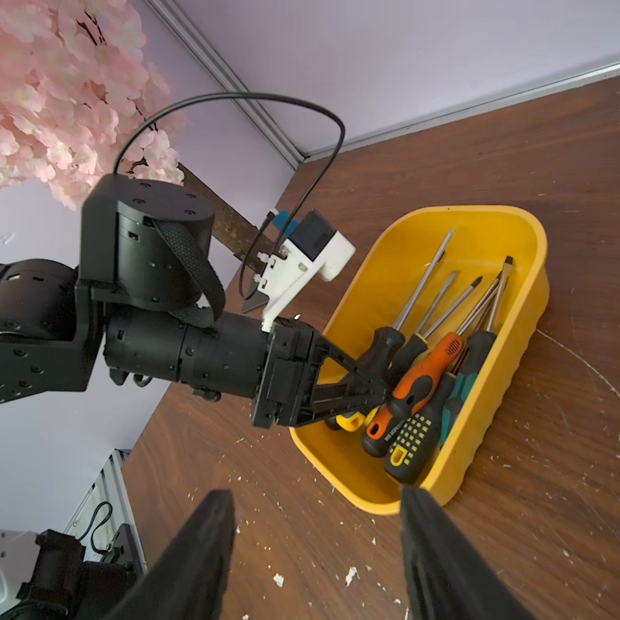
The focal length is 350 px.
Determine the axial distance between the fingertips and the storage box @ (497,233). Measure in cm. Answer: 24.4 cm
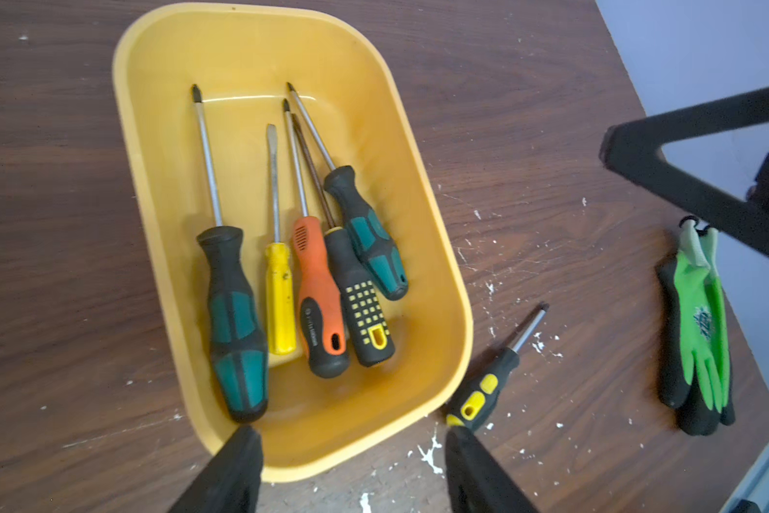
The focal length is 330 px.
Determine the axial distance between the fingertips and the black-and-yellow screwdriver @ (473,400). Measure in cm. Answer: 10.8 cm
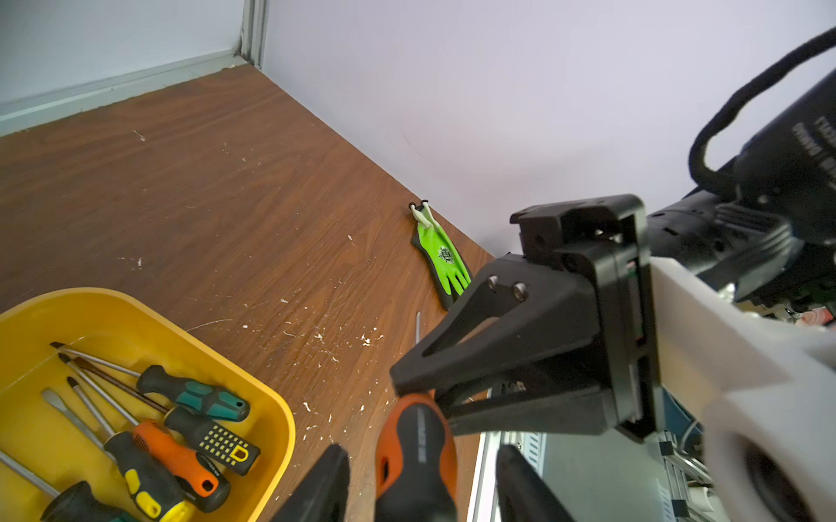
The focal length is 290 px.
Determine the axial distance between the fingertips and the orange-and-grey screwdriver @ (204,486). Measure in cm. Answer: 9.4 cm
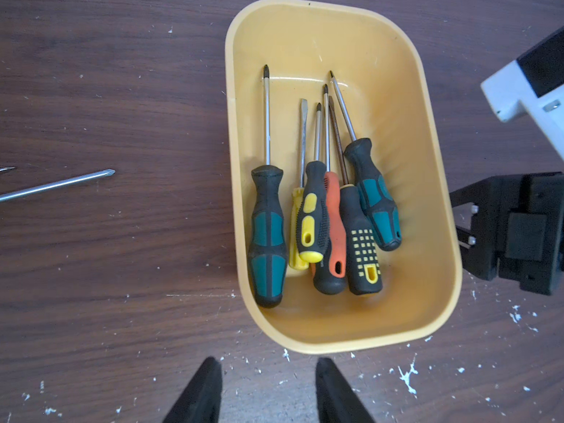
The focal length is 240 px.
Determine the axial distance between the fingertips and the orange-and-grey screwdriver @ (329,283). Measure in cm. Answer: 9.1 cm
